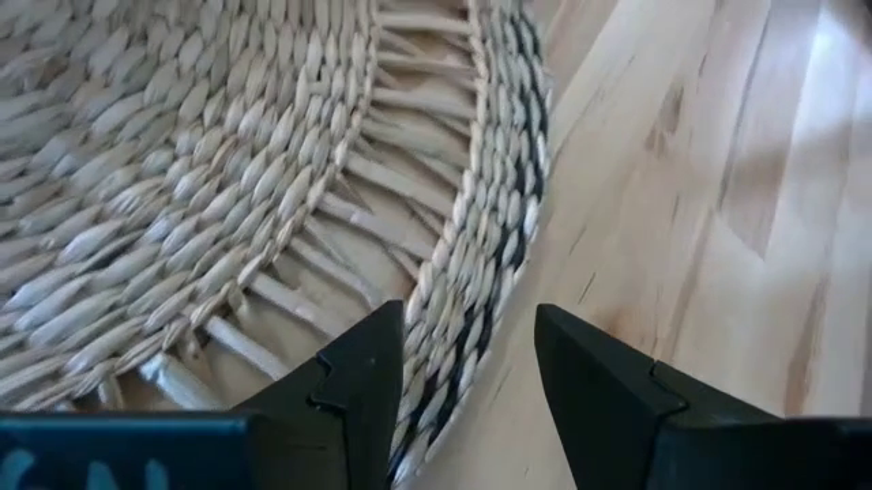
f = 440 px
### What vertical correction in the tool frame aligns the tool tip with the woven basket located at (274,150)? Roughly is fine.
up by 40 millimeters

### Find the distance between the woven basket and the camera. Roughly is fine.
115 millimeters

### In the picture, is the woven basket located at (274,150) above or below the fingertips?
above

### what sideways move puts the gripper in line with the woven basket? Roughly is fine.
left by 53 millimeters

